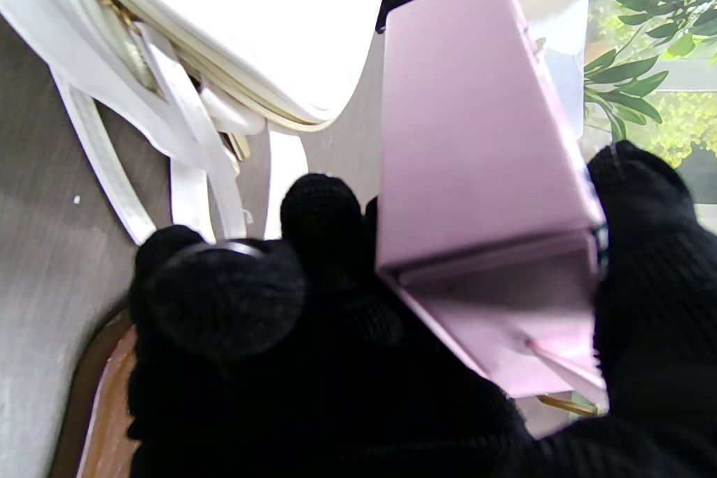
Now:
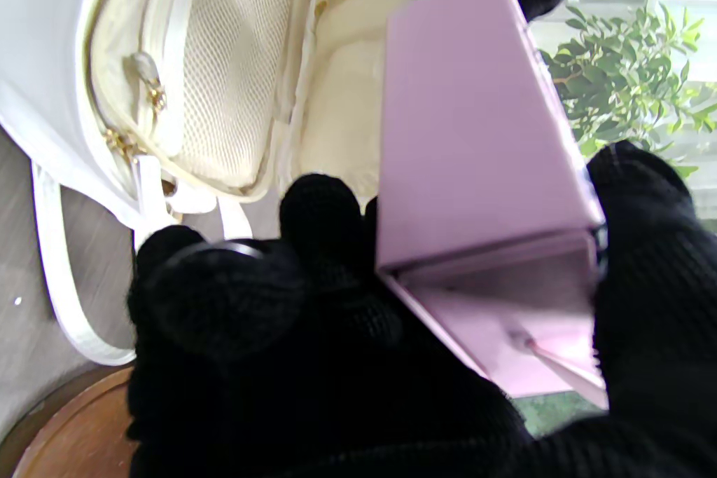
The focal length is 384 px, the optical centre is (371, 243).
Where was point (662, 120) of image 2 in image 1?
out of view
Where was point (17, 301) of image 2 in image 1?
[76, 199]
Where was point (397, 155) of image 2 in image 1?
moved
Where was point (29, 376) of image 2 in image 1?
[101, 286]
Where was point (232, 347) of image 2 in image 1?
on the gripper
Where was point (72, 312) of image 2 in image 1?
[137, 219]
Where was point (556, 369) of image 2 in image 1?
on the gripper
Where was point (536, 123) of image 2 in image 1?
on the gripper
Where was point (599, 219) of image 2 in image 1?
on the gripper
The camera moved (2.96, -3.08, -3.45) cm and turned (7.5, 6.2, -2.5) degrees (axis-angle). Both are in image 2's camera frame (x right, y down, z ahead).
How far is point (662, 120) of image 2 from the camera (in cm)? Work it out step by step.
Match in image 1: out of view, so can't triangulate
Estimated depth ≈ 68.6 cm
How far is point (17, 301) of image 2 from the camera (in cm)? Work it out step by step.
Match in image 1: (76, 199)
Lens distortion: small
With the camera's turn undone = (76, 199) rotated by (-7.5, -6.2, 2.5) degrees = (8, 233)
Parallax in y = 233 - 301 = -68 px
Pixels from centre = 233 - 243 = -10 px
Depth = (focal length × move down - pixels from centre × move ahead) / parallax = (384 × (-3.08) - (-10) × (-3.45)) / (-68) = (-1182.72 - 34.5) / (-68) = -1217.22 / (-68) = 17.9 cm
